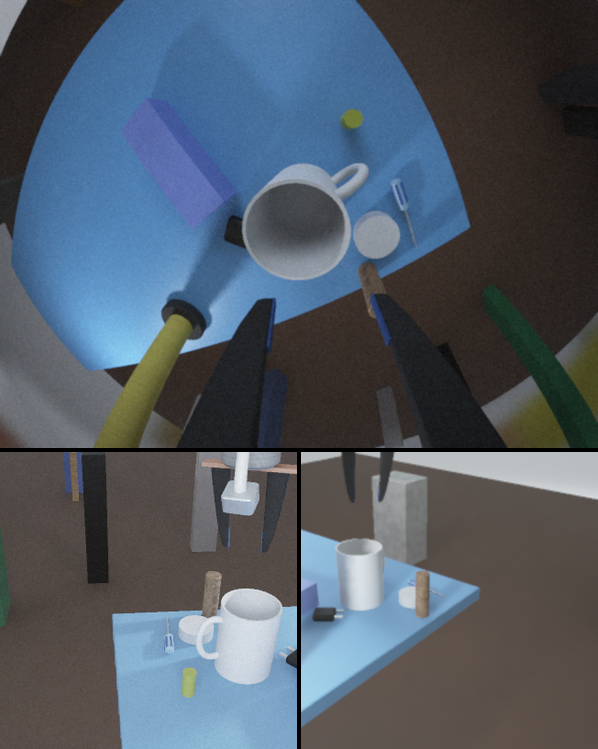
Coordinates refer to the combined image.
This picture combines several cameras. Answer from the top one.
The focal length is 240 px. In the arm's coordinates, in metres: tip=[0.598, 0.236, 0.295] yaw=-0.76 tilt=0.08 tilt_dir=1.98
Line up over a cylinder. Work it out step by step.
Cylinder: at (351, 120)
Where the gripper would land: (319, 197)
Gap right in the picture ≈ 0.033 m
Gap up in the picture ≈ 0.090 m
Picture right, in the arm's axes = (cos(yaw), sin(yaw)) = (cos(-0.76), sin(-0.76)) = (0.725, -0.689)
Picture up, in the arm's axes = (-sin(yaw), cos(yaw)) = (0.689, 0.725)
Move = gap right × picture right + gap up × picture up = 0.033 × (0.725, -0.689) + 0.090 × (0.689, 0.725) = (0.086, 0.043) m
Goal = tip + move = (0.598, 0.236) + (0.086, 0.043) = (0.684, 0.279) m
Length of the move = √(0.086² + 0.043²) = 0.096 m
Lined up before moving (within 0.02 m)? 0.096 ≥ 0.02, so no
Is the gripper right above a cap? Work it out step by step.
Cap: at (375, 234)
Where the gripper would land: (319, 197)
Gap right in the picture ≈ 0.070 m
Gap up in the picture ≈ -0.044 m
Picture right, in the arm's axes = (cos(yaw), sin(yaw)) = (cos(-0.76), sin(-0.76)) = (0.725, -0.689)
Picture up, in the arm's axes = (-sin(yaw), cos(yaw)) = (0.689, 0.725)
Move = gap right × picture right + gap up × picture up = 0.070 × (0.725, -0.689) + (-0.044) × (0.689, 0.725) = (0.020, -0.080) m
Goal = tip + move = (0.598, 0.236) + (0.020, -0.080) = (0.618, 0.156) m
Length of the move = √(0.020² + (-0.080)²) = 0.082 m
Lined up (within 0.02 m)? 0.082 ≥ 0.02, so no
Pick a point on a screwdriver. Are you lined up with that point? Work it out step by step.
Screwdriver: at (401, 200)
Where the gripper would land: (319, 197)
Gap right in the picture ≈ 0.100 m
Gap up in the picture ≈ 0.000 m
Picture right, in the arm's axes = (cos(yaw), sin(yaw)) = (cos(-0.76), sin(-0.76)) = (0.725, -0.689)
Picture up, in the arm's axes = (-sin(yaw), cos(yaw)) = (0.689, 0.725)
Move = gap right × picture right + gap up × picture up = 0.100 × (0.725, -0.689) + 0.000 × (0.689, 0.725) = (0.072, -0.069) m
Goal = tip + move = (0.598, 0.236) + (0.072, -0.069) = (0.670, 0.167) m
Length of the move = √(0.072² + (-0.069)²) = 0.100 m
Lined up (within 0.02 m)? 0.100 ≥ 0.02, so no
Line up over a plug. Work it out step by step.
Plug: at (234, 232)
Where the gripper would land: (319, 197)
Gap right in the picture ≈ -0.110 m
Gap up in the picture ≈ -0.042 m
Picture right, in the arm's axes = (cos(yaw), sin(yaw)) = (cos(-0.76), sin(-0.76)) = (0.725, -0.689)
Picture up, in the arm's axes = (-sin(yaw), cos(yaw)) = (0.689, 0.725)
Move = gap right × picture right + gap up × picture up = -0.110 × (0.725, -0.689) + (-0.042) × (0.689, 0.725) = (-0.109, 0.045) m
Goal = tip + move = (0.598, 0.236) + (-0.109, 0.045) = (0.489, 0.281) m
Length of the move = √((-0.109)² + 0.045²) = 0.118 m
Lined up before moving (within 0.02 m)? 0.118 ≥ 0.02, so no
